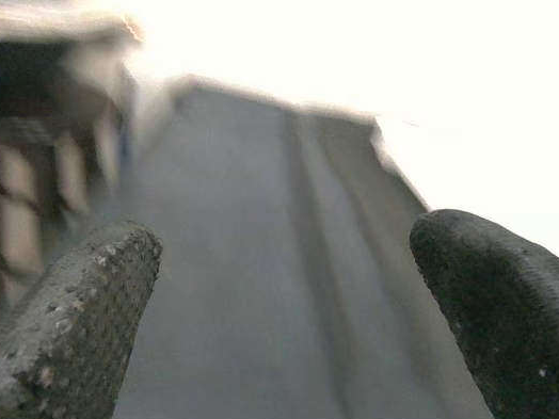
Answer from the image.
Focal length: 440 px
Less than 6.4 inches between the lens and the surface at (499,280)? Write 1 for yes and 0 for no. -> 1
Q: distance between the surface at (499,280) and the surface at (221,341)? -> 9.0 inches
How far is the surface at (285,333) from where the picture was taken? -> 11.9 inches
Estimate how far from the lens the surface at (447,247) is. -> 3.6 inches
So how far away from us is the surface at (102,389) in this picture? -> 2.8 inches
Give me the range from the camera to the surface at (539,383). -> 2.7 inches
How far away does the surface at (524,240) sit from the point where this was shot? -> 3.2 inches
